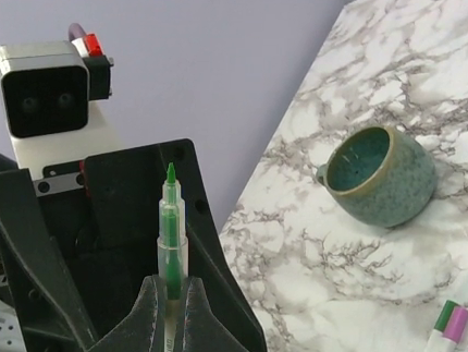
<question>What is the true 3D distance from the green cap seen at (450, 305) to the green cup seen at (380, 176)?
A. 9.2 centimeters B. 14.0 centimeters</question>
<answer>B</answer>
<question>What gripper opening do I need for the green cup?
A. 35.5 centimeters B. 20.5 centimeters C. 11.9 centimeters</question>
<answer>C</answer>
